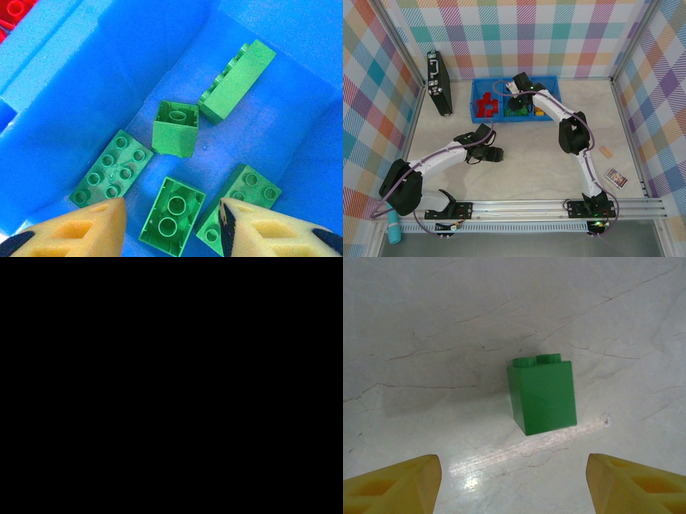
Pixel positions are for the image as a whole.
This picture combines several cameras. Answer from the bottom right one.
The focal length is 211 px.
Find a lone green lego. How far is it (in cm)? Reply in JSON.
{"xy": [542, 394], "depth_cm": 11.6}
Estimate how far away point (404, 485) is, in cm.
6.5
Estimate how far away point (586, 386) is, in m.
0.156
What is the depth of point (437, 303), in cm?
12.8
